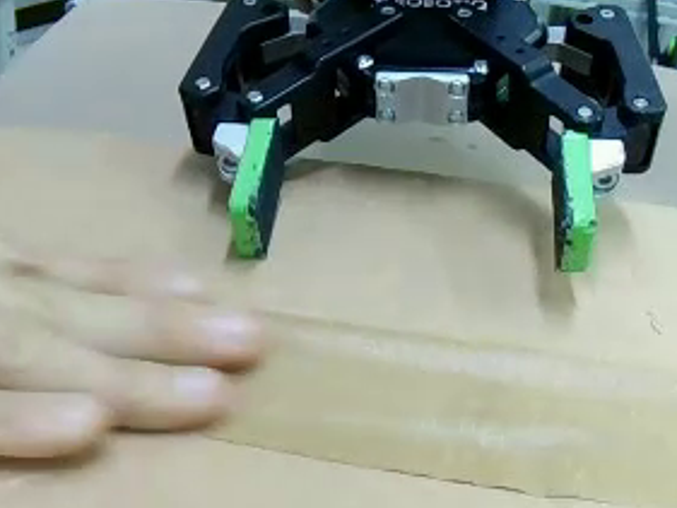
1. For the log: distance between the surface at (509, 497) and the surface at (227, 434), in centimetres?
roughly 6.9 cm
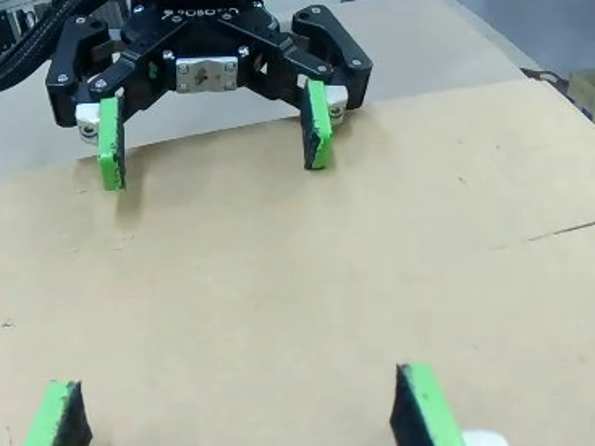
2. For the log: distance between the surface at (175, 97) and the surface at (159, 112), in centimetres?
roughly 3.2 cm
